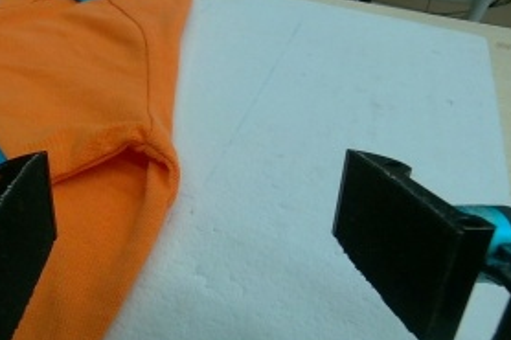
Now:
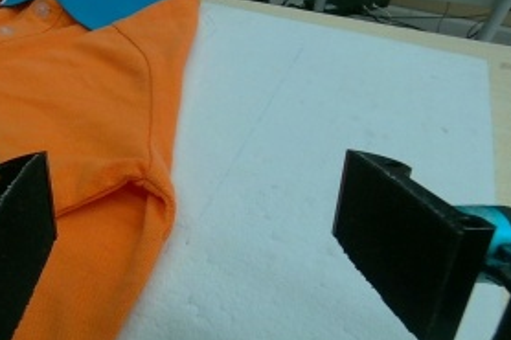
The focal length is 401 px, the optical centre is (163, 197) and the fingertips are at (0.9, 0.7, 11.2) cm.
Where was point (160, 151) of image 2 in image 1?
[160, 119]
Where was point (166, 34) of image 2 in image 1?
[160, 5]
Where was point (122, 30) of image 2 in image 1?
[114, 1]
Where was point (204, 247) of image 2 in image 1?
[210, 216]
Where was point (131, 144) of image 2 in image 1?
[129, 111]
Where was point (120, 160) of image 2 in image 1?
[118, 126]
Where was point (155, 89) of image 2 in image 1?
[151, 58]
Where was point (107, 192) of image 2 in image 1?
[105, 158]
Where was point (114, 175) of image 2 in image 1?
[113, 140]
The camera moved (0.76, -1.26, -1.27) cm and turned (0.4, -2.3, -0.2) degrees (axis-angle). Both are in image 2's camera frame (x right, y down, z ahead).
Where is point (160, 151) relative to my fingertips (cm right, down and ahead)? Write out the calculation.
Match in image 1: (160, 119)
Lens distortion: small
With the camera's turn undone = (160, 119) rotated by (-0.4, 2.3, 0.2) degrees = (176, 122)
Disparity in y = 122 − 151 = -29 px
Pixels from centre = 122 − 197 = -75 px
Depth = (focal length × move down − pixels from centre × move ahead) ÷ disparity = (401 × (-1.26) − (-75) × (-1.27)) ÷ (-29) = (-505.26 − 95.25) ÷ (-29) = -600.51 ÷ (-29) = 20.7 cm
Right of the camera = (x − centre x) × depth ÷ focal length = (160 − 163) × 20.7 ÷ 401 = -0.2 cm
Down from the camera = (y − centre y) × depth ÷ focal length = (151 − 197) × 20.7 ÷ 401 = -2.4 cm
Offset = (right, down, depth) − fingertips = (-0.2, -2.4, 20.7) − (0.9, 0.7, 11.2) = (-1.1, -3.1, 9.5) cm
Between the fingers? no
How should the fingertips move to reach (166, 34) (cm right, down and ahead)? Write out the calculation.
Match in image 1: (160, 5)
Lens distortion: small
With the camera's turn undone = (160, 5) rotated by (-0.4, 2.3, 0.2) degrees = (177, 8)
Disparity in y = 8 − 34 = -26 px
Pixels from centre = 8 − 197 = -189 px
Depth = (focal length × move down − pixels from centre × move ahead) ÷ disparity = (401 × (-1.26) − (-189) × (-1.27)) ÷ (-26) = (-505.26 − 240.03) ÷ (-26) = -745.29 ÷ (-26) = 28.7 cm
Right of the camera = (x − centre x) × depth ÷ focal length = (166 − 163) × 28.7 ÷ 401 = 0.2 cm
Down from the camera = (y − centre y) × depth ÷ focal length = (34 − 197) × 28.7 ÷ 401 = -11.7 cm
Offset = (right, down, depth) − fingertips = (0.2, -11.7, 28.7) − (0.9, 0.7, 11.2) = (-0.7, -12.4, 17.5) cm
Between the fingers? no
